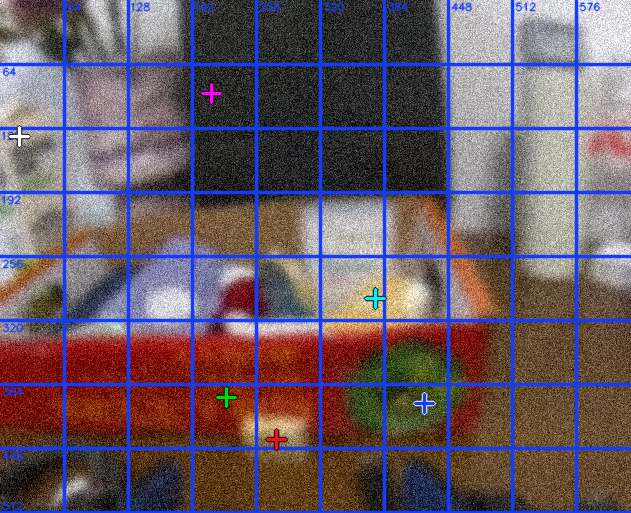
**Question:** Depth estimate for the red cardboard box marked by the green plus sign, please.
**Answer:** approx. 23 cm

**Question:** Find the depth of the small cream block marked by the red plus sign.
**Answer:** approx. 22 cm

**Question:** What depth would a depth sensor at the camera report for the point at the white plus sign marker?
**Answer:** approx. 42 cm

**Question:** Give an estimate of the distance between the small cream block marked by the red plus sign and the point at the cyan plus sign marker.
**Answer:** approx. 10 cm

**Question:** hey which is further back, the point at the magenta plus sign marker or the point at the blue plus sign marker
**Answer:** the point at the magenta plus sign marker

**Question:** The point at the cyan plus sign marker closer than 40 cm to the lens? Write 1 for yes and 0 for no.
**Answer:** 1

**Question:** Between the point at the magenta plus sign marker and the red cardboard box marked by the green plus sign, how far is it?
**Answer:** approx. 33 cm

